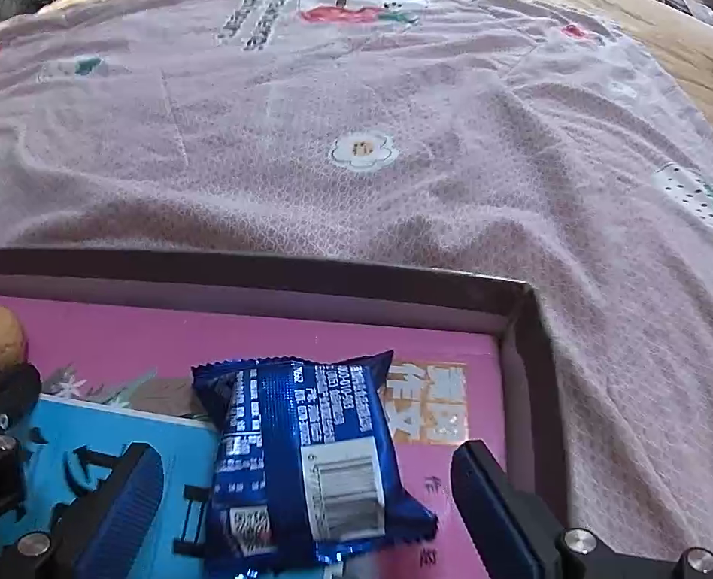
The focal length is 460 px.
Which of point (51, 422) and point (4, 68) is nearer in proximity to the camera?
point (51, 422)

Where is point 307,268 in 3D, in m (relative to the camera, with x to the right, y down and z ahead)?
(-0.018, -0.008, 0.170)

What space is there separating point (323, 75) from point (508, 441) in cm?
26.3

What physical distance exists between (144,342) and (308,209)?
0.097 m

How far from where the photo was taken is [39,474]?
0.446 feet

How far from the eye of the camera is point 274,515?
117mm

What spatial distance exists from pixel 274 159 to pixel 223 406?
143 mm

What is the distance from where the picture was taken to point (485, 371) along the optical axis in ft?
0.559

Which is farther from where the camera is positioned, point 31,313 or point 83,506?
point 31,313

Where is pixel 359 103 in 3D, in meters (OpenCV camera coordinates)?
(0.004, -0.117, 0.274)

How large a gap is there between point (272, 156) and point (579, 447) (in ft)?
0.667

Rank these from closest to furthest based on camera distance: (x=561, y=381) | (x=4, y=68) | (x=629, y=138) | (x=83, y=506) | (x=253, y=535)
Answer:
(x=83, y=506)
(x=253, y=535)
(x=561, y=381)
(x=629, y=138)
(x=4, y=68)

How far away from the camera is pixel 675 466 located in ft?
0.481

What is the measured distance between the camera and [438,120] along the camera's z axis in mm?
265

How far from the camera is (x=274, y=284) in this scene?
0.570 feet

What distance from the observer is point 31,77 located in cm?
33.0

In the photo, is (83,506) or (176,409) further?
(176,409)

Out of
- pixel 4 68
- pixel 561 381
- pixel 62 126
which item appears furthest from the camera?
pixel 4 68

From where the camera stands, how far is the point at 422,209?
0.216 m

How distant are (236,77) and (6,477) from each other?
290mm

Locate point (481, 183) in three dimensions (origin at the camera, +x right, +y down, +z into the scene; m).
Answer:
(0.066, -0.055, 0.231)

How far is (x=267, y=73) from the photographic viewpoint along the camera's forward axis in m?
0.303

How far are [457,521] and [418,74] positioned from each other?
28.5 centimetres
